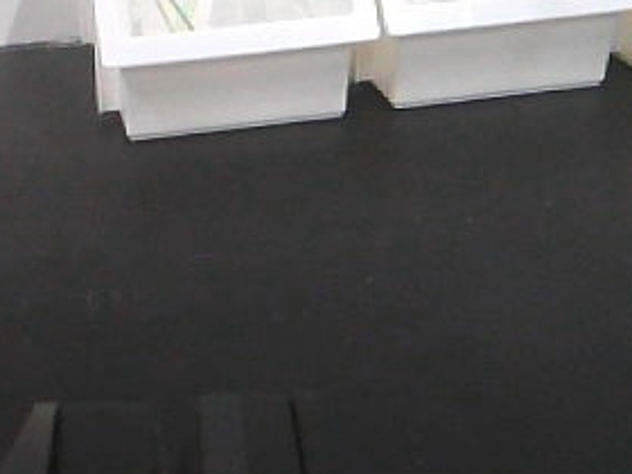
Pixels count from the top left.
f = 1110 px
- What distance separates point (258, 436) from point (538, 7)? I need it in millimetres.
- The 3D distance between point (258, 436) and point (538, 7) comes to 571 mm.
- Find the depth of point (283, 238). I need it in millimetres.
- The estimated depth of point (283, 238) from the camera is 532 mm.
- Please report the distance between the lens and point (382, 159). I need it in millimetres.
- Looking through the camera, point (382, 159) is about 610 mm away.
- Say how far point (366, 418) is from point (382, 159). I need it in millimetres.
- In the real scene, point (366, 418) and point (382, 159) are separated by 227 mm, point to point.
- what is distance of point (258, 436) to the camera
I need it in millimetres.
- In this image, the depth of point (258, 436) is roughly 106 mm.
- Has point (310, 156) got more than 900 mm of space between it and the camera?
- no
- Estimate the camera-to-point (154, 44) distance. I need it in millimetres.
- Point (154, 44) is at a depth of 590 mm.
